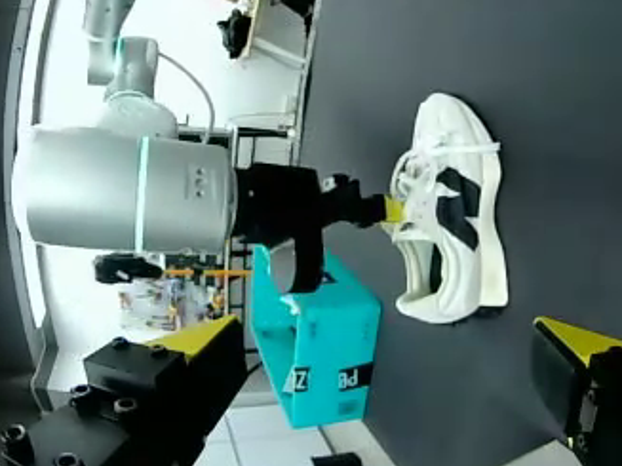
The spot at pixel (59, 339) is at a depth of 137.6 inches.
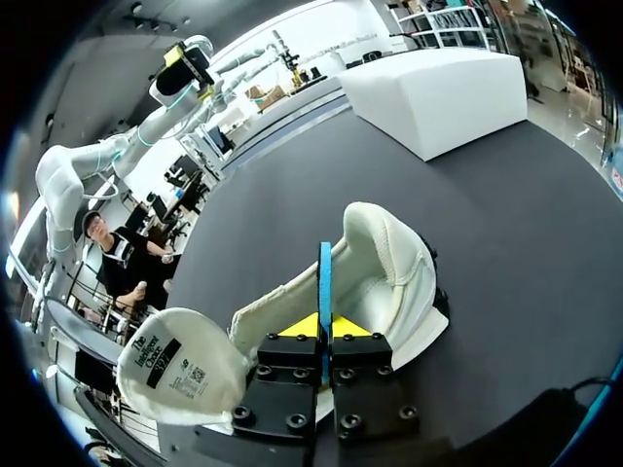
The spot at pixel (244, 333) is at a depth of 4.9 inches.
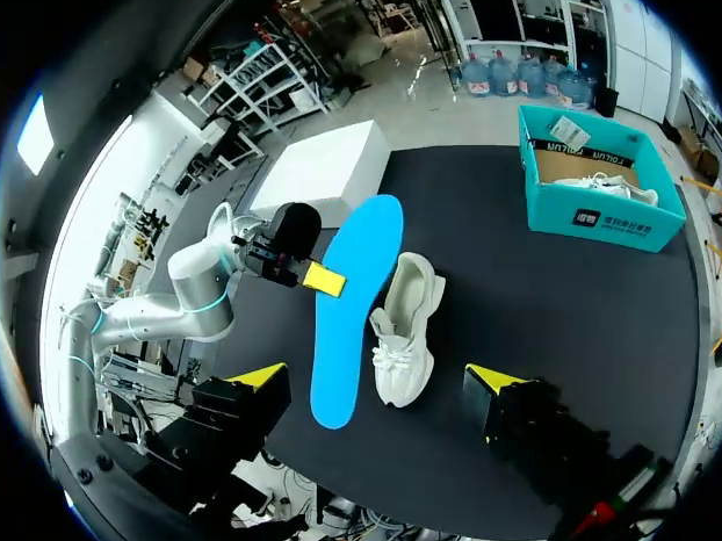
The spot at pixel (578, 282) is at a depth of 13.7 inches.
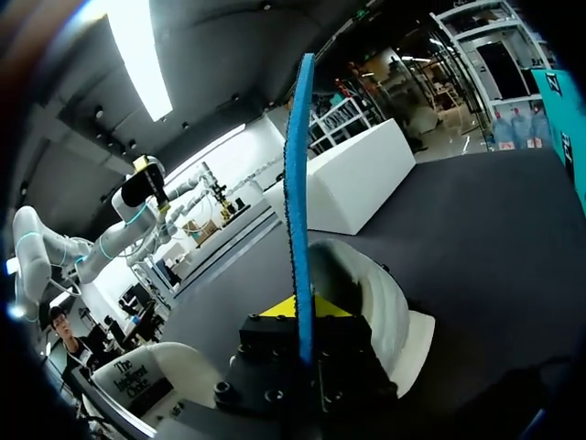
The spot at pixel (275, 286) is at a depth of 14.7 inches.
